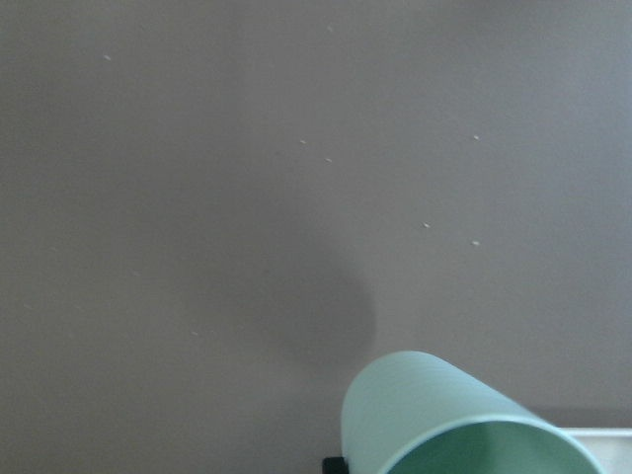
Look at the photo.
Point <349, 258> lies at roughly 0.248 metres from the camera.
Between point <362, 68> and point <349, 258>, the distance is 0.104 metres.
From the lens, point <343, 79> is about 0.249 metres away.
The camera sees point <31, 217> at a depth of 0.223 metres.
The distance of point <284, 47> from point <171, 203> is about 0.102 metres.
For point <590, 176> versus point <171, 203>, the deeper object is point <590, 176>.
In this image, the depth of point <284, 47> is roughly 0.245 metres.
